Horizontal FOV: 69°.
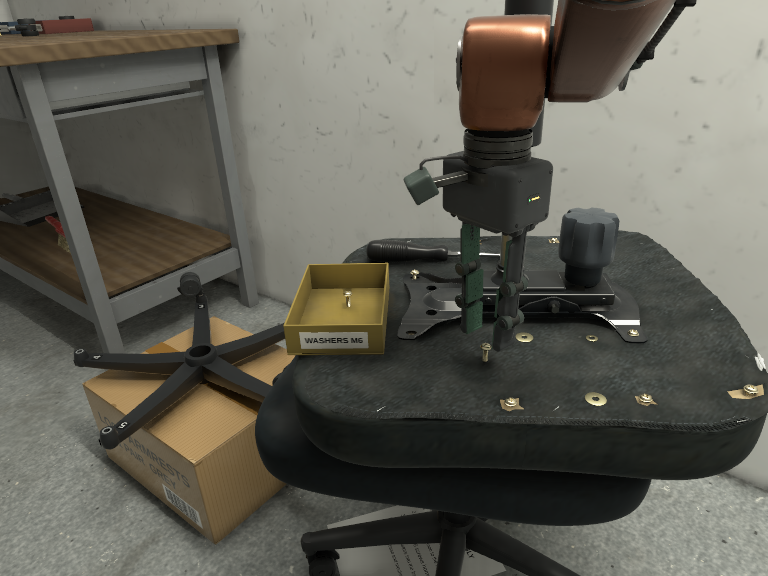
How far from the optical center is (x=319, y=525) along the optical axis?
1.14 metres

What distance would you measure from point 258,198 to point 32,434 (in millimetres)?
936

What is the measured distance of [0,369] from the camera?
1.70 metres

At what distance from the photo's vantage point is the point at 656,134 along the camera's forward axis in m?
1.04

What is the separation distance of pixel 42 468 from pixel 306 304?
979mm

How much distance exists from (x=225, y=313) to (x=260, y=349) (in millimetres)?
723

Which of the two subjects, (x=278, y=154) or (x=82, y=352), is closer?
(x=82, y=352)

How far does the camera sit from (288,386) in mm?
760

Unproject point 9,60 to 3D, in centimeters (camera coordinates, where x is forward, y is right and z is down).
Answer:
(118.1, -79.9, -48.5)

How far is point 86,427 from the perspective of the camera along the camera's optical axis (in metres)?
1.44

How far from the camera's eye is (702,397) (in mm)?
565

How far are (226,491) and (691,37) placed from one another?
1.19 m

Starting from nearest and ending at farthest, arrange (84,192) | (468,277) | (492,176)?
(492,176) → (468,277) → (84,192)

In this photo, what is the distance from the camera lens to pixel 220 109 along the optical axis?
1.67 meters

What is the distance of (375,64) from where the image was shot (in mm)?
1361

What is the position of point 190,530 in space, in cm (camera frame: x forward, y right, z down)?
(114.2, -39.9, 50.0)

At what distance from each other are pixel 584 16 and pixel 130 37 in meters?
1.38

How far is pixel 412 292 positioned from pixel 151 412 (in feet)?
2.02

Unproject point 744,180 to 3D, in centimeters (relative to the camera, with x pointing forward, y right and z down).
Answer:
(97.9, 63.7, -19.0)

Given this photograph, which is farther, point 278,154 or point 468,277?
point 278,154

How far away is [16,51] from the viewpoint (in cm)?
118.7

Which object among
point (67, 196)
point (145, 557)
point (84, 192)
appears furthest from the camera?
point (84, 192)

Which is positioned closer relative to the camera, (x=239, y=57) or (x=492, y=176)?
(x=492, y=176)
